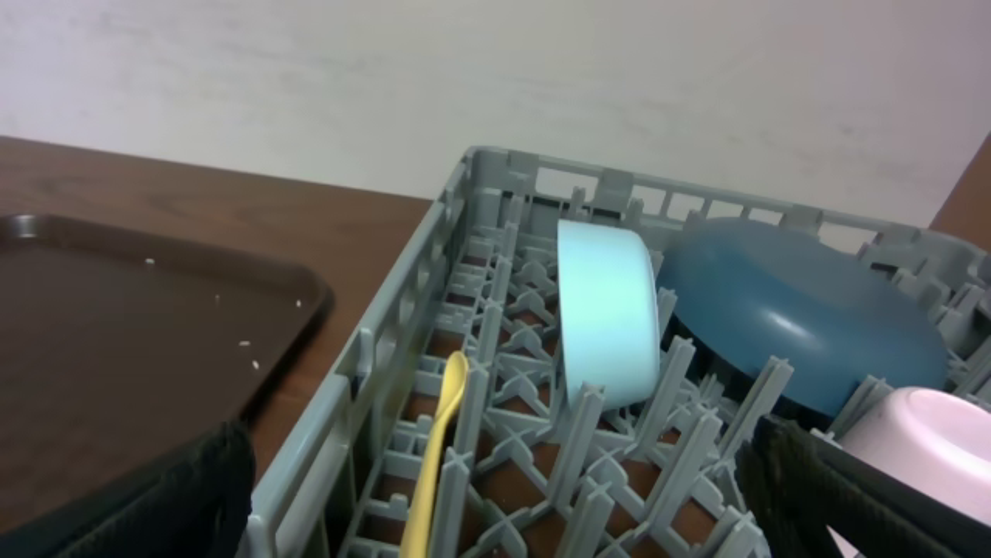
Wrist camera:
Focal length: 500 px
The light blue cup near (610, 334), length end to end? 98 mm
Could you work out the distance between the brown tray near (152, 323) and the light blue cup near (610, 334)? 318 mm
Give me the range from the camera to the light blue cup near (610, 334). 250 mm
